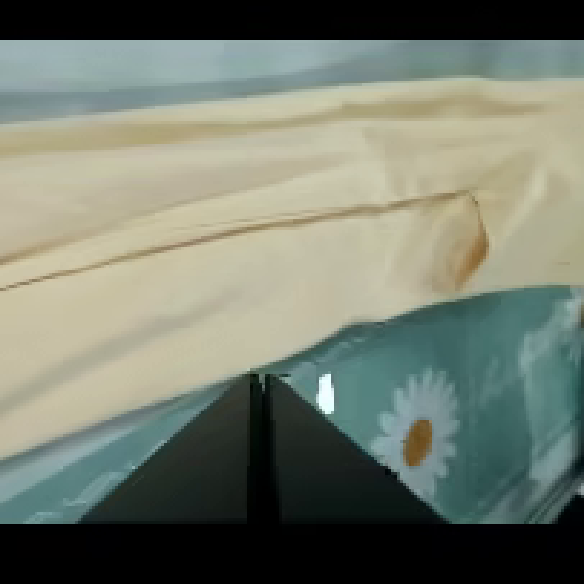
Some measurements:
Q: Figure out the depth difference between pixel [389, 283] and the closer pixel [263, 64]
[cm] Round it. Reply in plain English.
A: Looks like 11 cm.
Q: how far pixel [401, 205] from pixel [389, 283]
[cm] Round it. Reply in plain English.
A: Looks like 5 cm.
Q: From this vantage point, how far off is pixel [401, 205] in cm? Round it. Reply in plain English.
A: I'd estimate 47 cm.
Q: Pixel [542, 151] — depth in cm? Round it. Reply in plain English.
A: Its depth is about 56 cm.
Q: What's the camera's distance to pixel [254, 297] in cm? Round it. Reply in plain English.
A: Approximately 39 cm.
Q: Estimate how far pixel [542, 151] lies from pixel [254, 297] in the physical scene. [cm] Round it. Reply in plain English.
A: Best guess: 30 cm.
